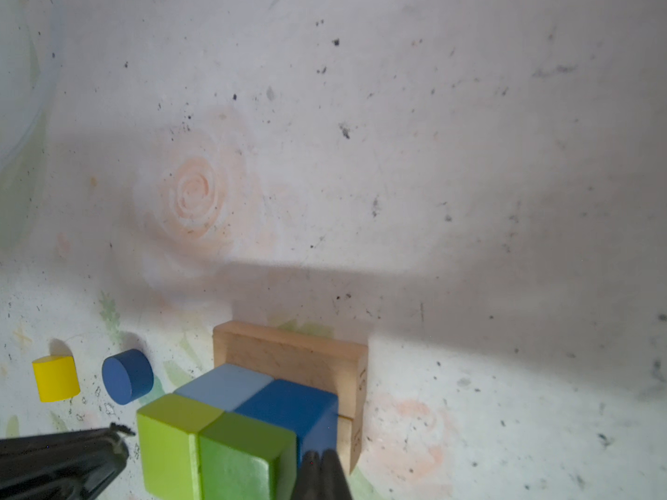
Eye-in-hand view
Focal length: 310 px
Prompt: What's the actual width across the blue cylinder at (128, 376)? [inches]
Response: 1.2in

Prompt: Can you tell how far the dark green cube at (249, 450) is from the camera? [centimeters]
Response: 9.4cm

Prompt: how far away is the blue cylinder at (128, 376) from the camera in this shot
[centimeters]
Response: 19.1cm

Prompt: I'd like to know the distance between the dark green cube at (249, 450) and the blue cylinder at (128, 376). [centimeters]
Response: 13.6cm

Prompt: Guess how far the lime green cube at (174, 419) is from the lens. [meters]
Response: 0.109m

